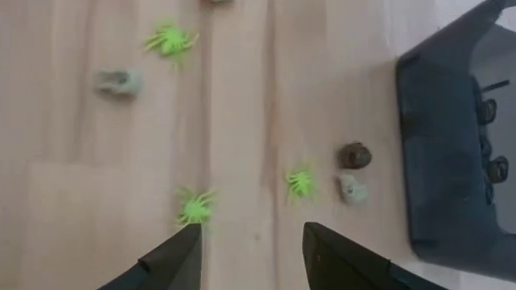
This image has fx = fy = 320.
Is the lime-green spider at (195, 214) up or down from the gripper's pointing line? Down.
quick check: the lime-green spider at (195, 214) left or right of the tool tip Left.
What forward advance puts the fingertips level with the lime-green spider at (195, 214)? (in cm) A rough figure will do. 7 centimetres.
